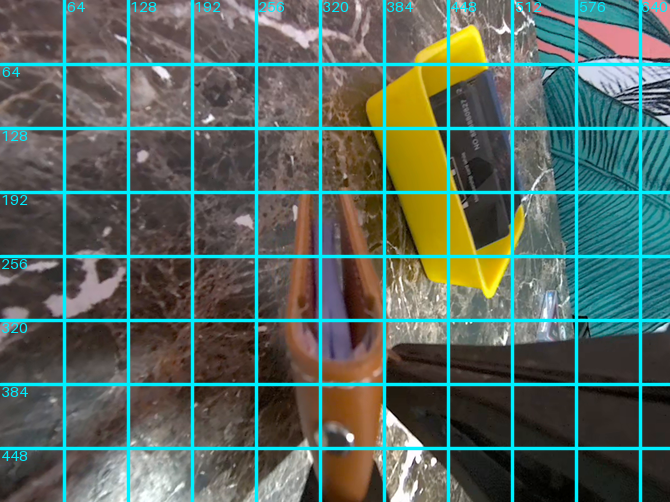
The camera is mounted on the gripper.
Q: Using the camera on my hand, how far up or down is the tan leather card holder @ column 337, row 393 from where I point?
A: up by 4.4 centimeters
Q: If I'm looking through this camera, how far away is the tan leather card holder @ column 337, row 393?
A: 5.9 centimeters
